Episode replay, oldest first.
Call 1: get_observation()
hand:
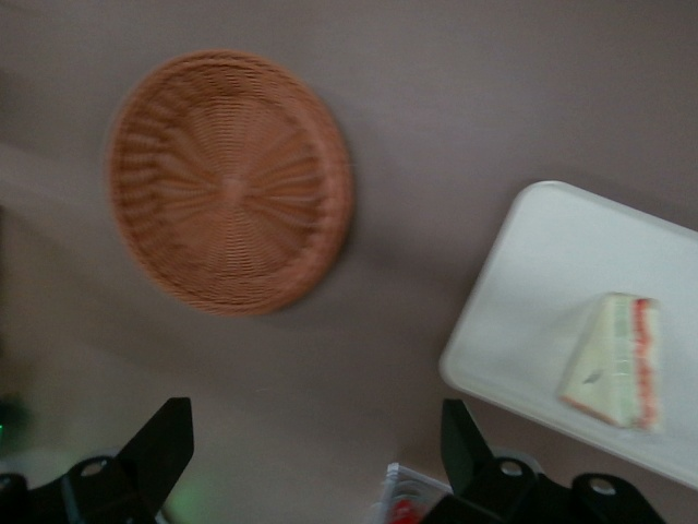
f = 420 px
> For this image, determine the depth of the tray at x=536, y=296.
~48.3 cm.
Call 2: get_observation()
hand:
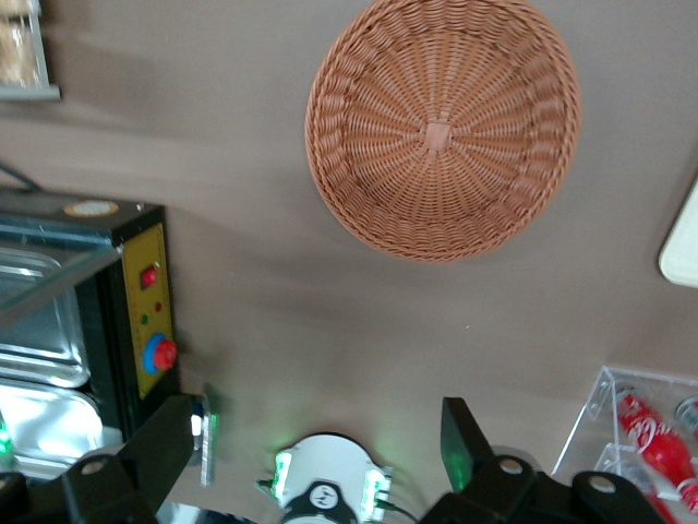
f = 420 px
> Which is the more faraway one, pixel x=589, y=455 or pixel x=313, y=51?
Pixel x=589, y=455.
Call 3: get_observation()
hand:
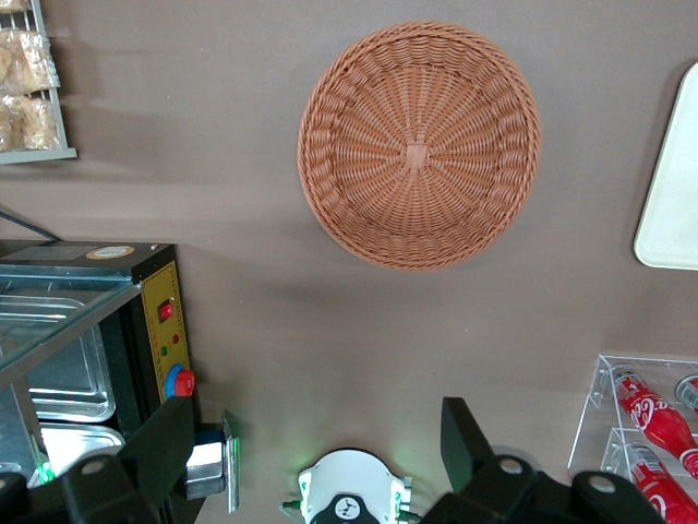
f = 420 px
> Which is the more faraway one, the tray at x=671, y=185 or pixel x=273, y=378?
Pixel x=273, y=378.
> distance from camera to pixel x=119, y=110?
~58.0 cm.
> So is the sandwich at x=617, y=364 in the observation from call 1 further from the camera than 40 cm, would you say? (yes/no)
Yes.
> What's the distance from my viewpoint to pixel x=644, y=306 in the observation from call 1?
~46.1 cm.
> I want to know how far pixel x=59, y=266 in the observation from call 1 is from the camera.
~60.5 cm.
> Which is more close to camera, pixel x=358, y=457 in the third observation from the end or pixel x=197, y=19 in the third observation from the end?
Pixel x=197, y=19 in the third observation from the end.
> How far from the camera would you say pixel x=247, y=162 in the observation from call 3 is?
~58.9 cm.
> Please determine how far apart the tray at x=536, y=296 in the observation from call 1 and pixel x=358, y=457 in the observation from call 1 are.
~32.1 cm.
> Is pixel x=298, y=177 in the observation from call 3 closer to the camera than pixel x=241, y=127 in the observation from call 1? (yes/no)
No.
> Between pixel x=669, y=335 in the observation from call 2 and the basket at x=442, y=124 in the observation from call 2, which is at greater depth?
Pixel x=669, y=335 in the observation from call 2.
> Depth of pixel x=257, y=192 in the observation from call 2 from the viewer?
~56.6 cm.
